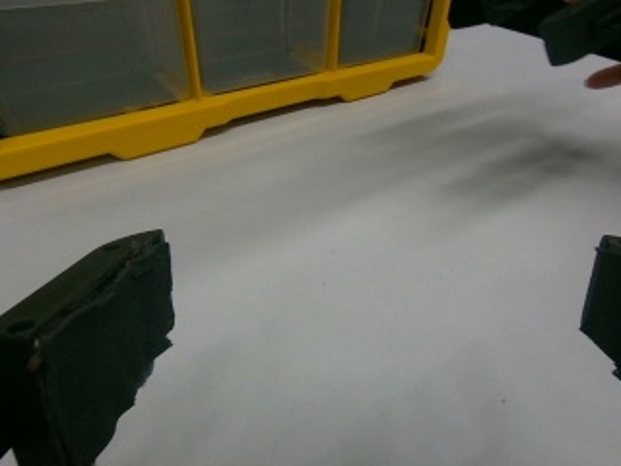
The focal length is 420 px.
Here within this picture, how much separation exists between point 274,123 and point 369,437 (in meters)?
0.248

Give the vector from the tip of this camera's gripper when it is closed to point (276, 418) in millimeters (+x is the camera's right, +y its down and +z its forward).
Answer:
(-29, 58, 37)

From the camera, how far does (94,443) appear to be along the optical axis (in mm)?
66

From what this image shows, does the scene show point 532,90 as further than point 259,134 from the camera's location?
Yes

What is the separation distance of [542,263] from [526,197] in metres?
0.064

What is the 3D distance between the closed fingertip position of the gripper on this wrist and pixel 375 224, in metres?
0.127

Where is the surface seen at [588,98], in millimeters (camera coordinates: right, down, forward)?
(282, -137, 406)

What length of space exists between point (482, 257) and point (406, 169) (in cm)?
9.0

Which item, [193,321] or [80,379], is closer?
[80,379]

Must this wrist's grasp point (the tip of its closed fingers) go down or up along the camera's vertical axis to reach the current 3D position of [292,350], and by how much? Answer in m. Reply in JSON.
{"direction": "down", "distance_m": 0.040}

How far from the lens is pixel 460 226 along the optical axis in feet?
0.780

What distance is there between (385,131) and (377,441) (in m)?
0.244

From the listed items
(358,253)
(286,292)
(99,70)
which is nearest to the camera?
(286,292)

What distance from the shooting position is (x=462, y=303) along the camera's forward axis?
19.3cm

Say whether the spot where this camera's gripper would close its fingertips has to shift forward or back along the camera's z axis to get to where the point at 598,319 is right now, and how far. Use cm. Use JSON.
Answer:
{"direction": "back", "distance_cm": 3.3}

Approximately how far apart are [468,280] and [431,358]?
0.053 m

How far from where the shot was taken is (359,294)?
0.642 feet

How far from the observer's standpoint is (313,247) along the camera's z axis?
22.0 centimetres

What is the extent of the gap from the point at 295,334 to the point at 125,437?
7.0 centimetres

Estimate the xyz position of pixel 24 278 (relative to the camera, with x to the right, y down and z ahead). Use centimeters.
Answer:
(-12.9, 2.1, 19.8)

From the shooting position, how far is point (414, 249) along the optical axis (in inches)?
8.73

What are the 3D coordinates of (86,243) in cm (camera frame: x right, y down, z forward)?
(-11.2, 0.5, 21.8)

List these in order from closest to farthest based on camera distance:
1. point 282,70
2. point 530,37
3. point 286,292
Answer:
point 286,292
point 282,70
point 530,37

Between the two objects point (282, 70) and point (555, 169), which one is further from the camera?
point (282, 70)

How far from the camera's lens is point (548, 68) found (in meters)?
0.474

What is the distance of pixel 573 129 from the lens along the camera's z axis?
34.8cm

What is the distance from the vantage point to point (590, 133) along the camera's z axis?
0.343 meters
